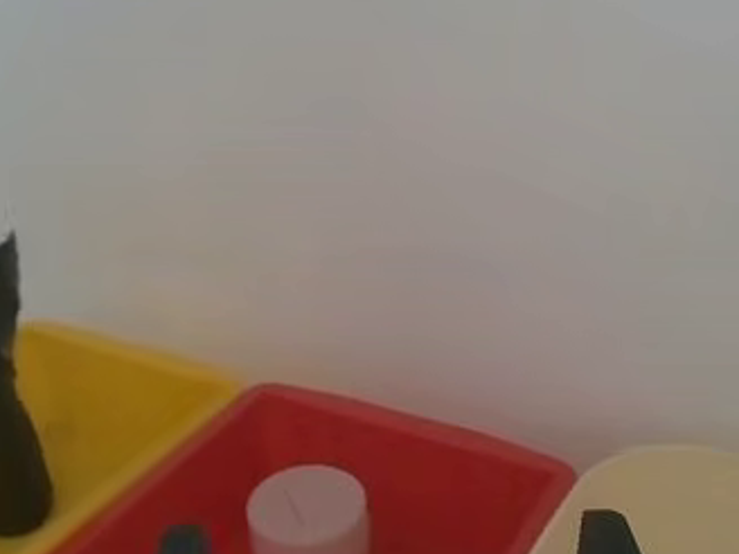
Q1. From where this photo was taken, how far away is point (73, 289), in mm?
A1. Approximately 622 millimeters.

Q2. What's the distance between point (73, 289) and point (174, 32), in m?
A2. 0.215 meters

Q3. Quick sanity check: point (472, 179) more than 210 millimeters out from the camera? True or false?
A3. true

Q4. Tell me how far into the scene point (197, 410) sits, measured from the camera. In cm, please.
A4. Its depth is about 46.0 centimeters.

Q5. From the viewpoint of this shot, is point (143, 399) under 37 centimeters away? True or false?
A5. false

